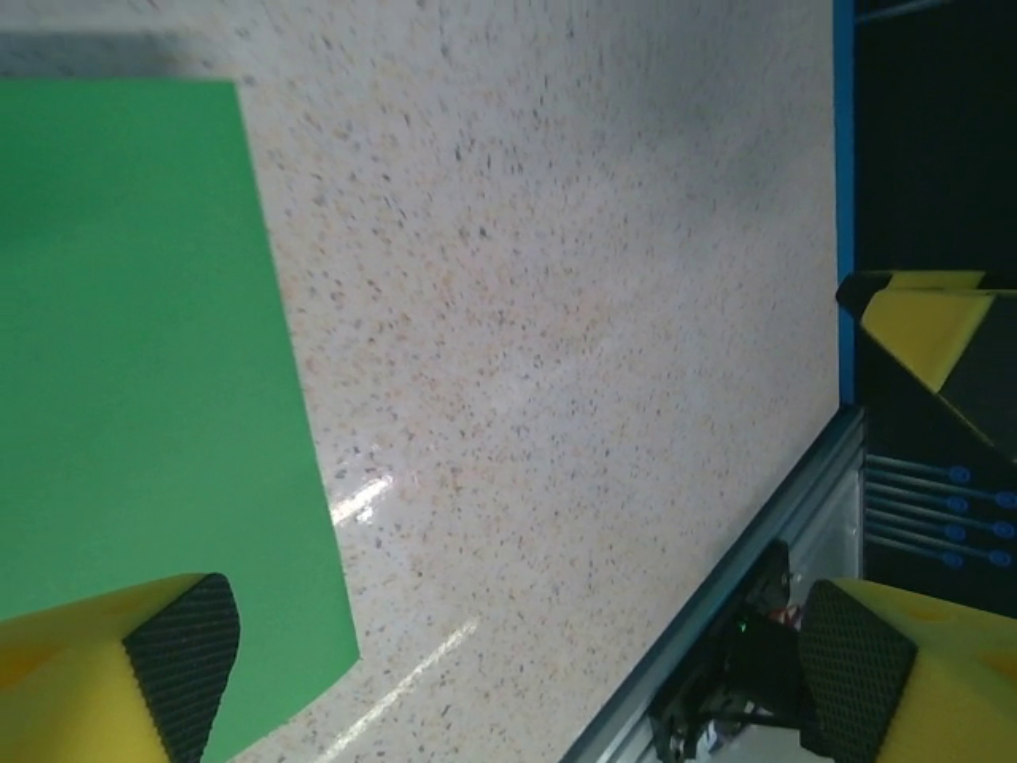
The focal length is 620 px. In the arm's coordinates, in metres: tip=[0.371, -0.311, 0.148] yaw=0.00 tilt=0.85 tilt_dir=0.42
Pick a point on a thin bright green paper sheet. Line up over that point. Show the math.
Thin bright green paper sheet: at (156, 460)
Where the gripper would land: (207, 450)
Error right in the picture: about -0.014 m
Error up in the picture: about -0.001 m
Picture right, in the arm's axes = (cos(yaw), sin(yaw)) = (cos(0.00), sin(0.00)) = (1.000, 0.000)
Picture up, in the arm's axes = (-sin(yaw), cos(yaw)) = (0.000, 1.000)
Move = error right * picture right + error up * picture up = -0.014 * (1.000, 0.000) + (-0.001) * (0.000, 1.000) = (-0.014, -0.001) m
Target = tip + move = (0.371, -0.311) + (-0.014, -0.001) = (0.357, -0.312) m
Length of the move = sqrt((-0.014)^2 + (-0.001)^2) = 0.014 m
Already lined up (within 0.02 m)? 0.014 < 0.02, so yes
